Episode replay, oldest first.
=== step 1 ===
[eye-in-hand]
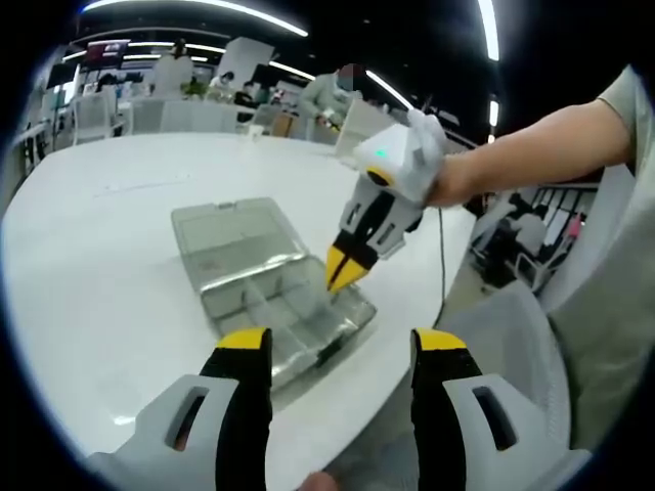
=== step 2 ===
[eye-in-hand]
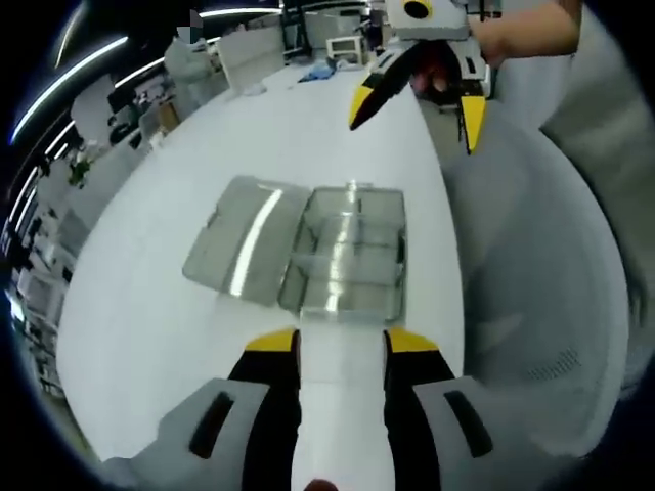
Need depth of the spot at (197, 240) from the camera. Approx. 22.2 cm
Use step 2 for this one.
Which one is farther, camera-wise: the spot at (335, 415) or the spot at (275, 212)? The spot at (275, 212)
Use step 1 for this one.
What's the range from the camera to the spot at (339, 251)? Approx. 23.8 cm
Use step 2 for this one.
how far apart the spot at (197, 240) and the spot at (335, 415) Approx. 24.9 cm
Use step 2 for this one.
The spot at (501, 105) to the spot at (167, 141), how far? Approx. 119.8 cm
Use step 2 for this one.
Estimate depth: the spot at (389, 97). Approx. 19.1 cm
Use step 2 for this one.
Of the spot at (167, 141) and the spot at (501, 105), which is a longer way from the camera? The spot at (167, 141)
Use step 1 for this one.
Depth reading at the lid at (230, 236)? Approx. 25.8 cm
